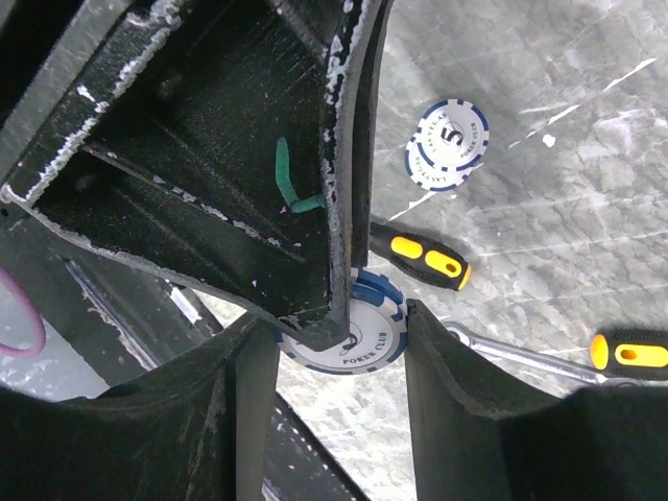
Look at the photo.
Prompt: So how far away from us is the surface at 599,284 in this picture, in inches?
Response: Roughly 11 in

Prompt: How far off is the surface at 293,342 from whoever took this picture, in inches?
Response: Roughly 5 in

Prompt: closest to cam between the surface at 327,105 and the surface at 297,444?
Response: The surface at 327,105

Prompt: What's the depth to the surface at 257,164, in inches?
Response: Roughly 4 in

